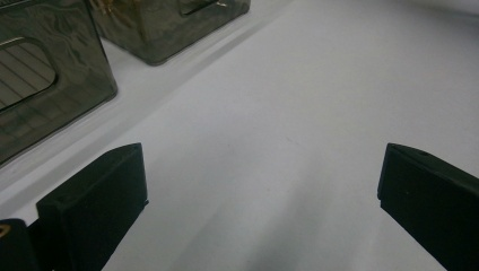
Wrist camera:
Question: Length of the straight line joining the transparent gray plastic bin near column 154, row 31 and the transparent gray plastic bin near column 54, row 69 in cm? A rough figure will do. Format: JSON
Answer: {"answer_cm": 8}

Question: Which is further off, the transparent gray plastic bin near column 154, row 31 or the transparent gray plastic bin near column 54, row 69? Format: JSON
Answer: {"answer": "transparent gray plastic bin near column 154, row 31"}

